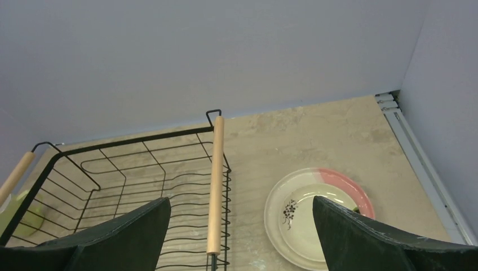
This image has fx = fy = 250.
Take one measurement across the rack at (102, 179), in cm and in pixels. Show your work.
Physical size ≈ 44.1 cm
Opposite edges: (29, 189), (230, 189)
Apparent size = 230 − 29 = 201 px
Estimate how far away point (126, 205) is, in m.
0.632
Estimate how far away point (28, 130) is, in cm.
83.0
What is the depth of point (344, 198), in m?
0.510
